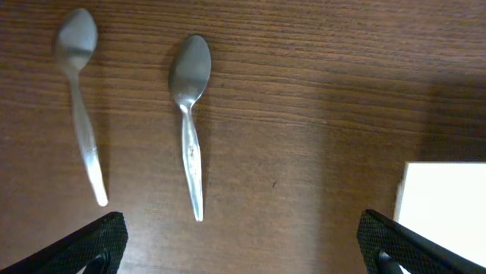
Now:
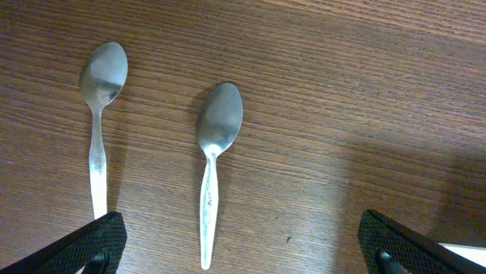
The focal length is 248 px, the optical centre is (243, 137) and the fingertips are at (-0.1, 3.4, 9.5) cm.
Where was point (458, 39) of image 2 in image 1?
out of view
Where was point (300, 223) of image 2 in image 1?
[283, 168]
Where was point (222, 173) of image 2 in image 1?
[202, 126]
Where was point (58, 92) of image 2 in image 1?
[37, 66]
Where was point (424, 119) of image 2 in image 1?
[397, 49]
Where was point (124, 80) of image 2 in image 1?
[94, 45]
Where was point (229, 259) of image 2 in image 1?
[220, 210]
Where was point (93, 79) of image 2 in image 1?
[66, 48]
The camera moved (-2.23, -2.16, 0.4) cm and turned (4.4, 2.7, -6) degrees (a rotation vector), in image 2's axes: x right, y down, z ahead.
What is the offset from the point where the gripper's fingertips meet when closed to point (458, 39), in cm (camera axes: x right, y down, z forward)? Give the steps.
Same point in image 1: out of view, so can't triangulate
Depth ≈ 14.7 cm
Right of the camera ≈ 12.9 cm
Down from the camera ≈ -5.9 cm
Offset = (right, down, depth) - fingertips = (12.9, -5.9, 14.7) - (-0.1, 3.4, 9.5) = (13.0, -9.3, 5.2) cm
Would the fingertips close on that exact spot? no
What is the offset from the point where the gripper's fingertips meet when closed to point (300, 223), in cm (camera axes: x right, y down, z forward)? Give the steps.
Same point in image 1: (283, 168)
Lens distortion: small
Without the rotation = (283, 168) rotated by (-4.4, -2.7, 6) degrees = (267, 191)
Shift in x = 267 - 300 = -33 px
Pixels from centre = 267 - 243 = 24 px
Depth = (focal length × move right - pixels from centre × move ahead) / shift = (248 × (-2.23) - 24 × 0.4) / (-33) = (-553.04 - 9.6) / (-33) = -562.64 / (-33) = 17.0 cm
Right of the camera = (x - centre x) × depth / focal length = (300 - 243) × 17.0 / 248 = 3.9 cm
Down from the camera = (y - centre y) × depth / focal length = (223 - 137) × 17.0 / 248 = 5.9 cm
Offset = (right, down, depth) - fingertips = (3.9, 5.9, 17.0) - (-0.1, 3.4, 9.5) = (4.0, 2.5, 7.5) cm
Would the fingertips close on that exact spot? no
